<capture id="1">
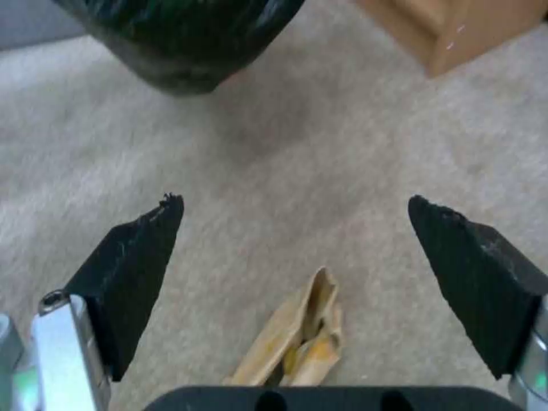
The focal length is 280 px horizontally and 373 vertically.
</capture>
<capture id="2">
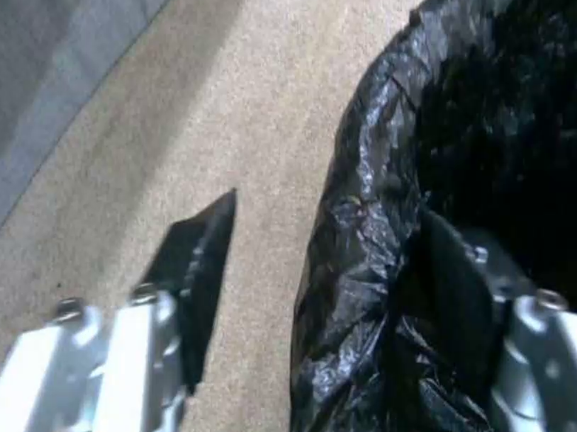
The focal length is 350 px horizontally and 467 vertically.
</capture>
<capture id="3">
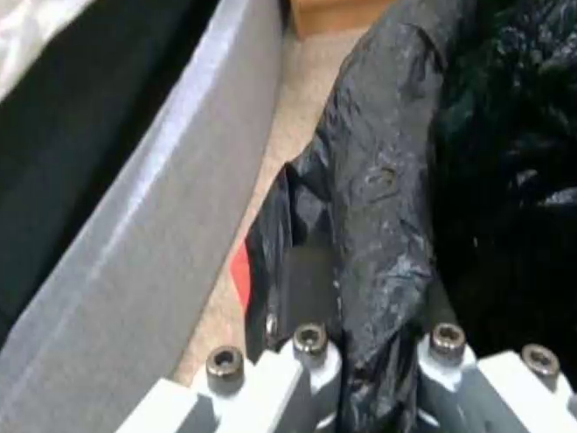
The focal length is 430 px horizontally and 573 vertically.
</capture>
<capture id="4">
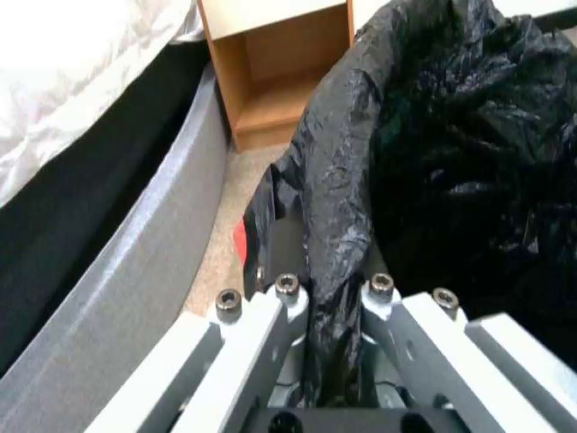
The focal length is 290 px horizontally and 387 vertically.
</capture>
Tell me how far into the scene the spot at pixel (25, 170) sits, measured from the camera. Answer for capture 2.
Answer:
About 39.0 cm.
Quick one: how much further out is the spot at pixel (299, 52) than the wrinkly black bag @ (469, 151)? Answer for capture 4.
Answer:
The spot at pixel (299, 52) is 89.2 cm farther back.
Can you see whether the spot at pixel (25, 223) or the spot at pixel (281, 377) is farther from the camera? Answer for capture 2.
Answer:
The spot at pixel (25, 223) sits farther back.
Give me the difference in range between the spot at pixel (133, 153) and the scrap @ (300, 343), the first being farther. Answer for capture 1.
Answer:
I'd say 16.6 cm.
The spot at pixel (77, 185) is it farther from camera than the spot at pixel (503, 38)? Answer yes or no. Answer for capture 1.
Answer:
no
